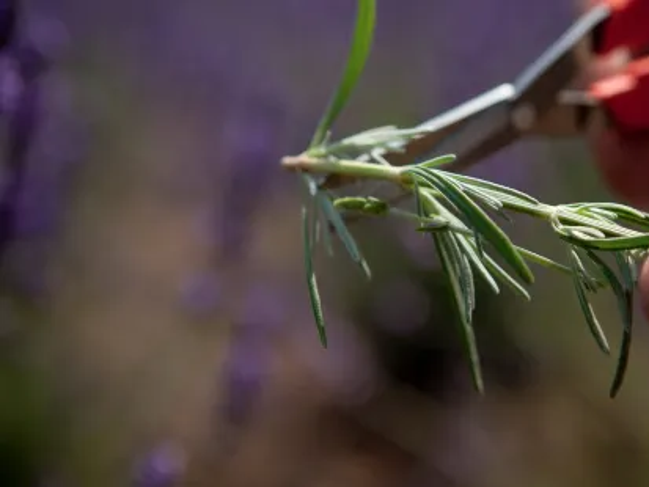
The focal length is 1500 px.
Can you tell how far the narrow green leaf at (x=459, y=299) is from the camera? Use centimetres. 18.5 centimetres
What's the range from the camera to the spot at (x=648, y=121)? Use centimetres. 25.6 centimetres
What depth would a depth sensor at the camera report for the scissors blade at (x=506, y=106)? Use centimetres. 25.4 centimetres
